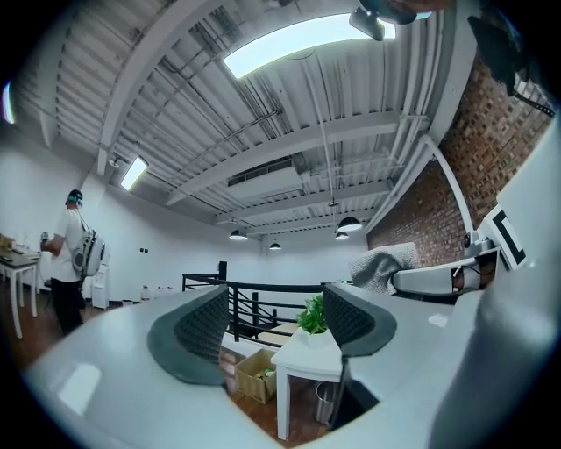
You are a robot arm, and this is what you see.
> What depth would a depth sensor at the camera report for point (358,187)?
296.7 cm
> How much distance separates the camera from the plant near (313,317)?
56.3 cm
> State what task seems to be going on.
Unclear; the gripper is open and empty.
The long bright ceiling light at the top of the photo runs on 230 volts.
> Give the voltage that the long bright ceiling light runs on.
230 volts
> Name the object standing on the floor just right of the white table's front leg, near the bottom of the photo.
It is a small metallic bin.
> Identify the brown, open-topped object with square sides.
It is a cardboard box.
